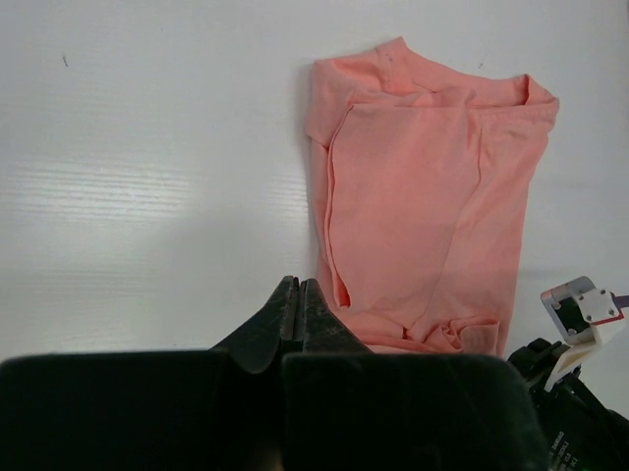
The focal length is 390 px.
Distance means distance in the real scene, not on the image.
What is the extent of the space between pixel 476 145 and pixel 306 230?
186 millimetres

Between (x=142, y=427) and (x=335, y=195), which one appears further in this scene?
(x=335, y=195)

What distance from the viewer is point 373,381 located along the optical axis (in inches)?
1.28

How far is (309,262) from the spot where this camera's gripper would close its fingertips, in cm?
18.8

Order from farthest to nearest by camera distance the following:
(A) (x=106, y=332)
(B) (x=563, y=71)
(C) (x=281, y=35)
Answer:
(B) (x=563, y=71) > (C) (x=281, y=35) > (A) (x=106, y=332)

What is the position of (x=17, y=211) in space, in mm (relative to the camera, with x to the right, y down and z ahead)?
(-212, -21, 269)

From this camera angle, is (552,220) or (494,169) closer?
(494,169)

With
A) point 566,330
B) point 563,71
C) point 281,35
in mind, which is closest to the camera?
point 566,330

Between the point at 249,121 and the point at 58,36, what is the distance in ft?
0.47

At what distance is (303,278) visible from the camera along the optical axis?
1.105ft

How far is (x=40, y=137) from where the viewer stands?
0.888 ft

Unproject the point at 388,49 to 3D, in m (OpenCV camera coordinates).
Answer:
(0.063, -0.169, 0.337)

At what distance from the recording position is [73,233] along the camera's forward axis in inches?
11.01

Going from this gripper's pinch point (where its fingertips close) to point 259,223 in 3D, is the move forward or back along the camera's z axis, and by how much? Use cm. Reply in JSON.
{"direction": "forward", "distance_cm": 17.2}

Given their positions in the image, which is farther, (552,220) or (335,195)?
(552,220)

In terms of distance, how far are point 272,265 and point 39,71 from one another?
220 millimetres

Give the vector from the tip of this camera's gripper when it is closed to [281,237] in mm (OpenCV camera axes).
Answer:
(-25, -19, 179)

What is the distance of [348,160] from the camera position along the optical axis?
33.2cm

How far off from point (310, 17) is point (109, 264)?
261 mm

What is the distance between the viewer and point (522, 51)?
15.74 inches

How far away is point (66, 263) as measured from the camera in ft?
0.92

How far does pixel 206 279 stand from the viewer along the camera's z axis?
1.020 feet

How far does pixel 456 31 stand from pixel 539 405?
33.9 cm

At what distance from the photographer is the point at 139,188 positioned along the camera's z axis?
292 mm

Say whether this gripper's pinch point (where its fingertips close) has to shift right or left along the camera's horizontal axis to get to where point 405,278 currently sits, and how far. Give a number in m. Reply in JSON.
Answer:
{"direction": "right", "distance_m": 0.086}

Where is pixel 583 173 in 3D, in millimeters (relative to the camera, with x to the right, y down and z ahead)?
(305, -78, 437)

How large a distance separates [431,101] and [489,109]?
0.07m
